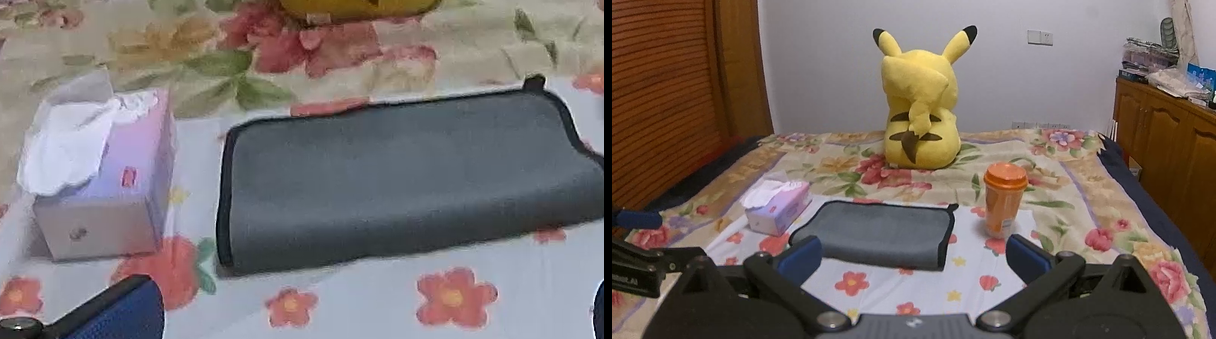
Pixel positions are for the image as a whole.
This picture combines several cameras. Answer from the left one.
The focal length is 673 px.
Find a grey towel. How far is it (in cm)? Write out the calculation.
Location: (408, 183)
Endpoints: (218, 205), (590, 148)
Span in the image = sqrt((590 - 218)**2 + (205 - 148)**2) = 376 px
Actual span ~ 30.6 cm
Distance from the camera = focal length * actual span / span in the image = 673 * 30.6 / 376 = 54.8 cm
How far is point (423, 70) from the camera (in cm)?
73.8
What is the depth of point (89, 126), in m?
0.504
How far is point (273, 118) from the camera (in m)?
0.612
